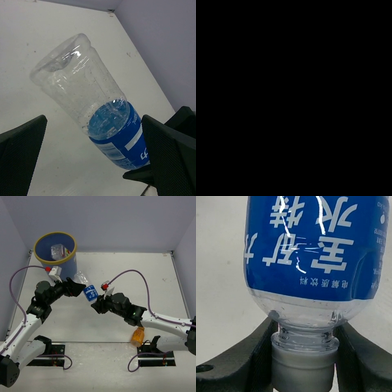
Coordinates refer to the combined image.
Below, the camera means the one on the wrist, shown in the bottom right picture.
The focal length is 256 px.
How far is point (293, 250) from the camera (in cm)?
8.7
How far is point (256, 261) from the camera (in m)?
0.094
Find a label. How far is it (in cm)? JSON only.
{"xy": [316, 235], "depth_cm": 8.5}
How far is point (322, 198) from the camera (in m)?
0.084
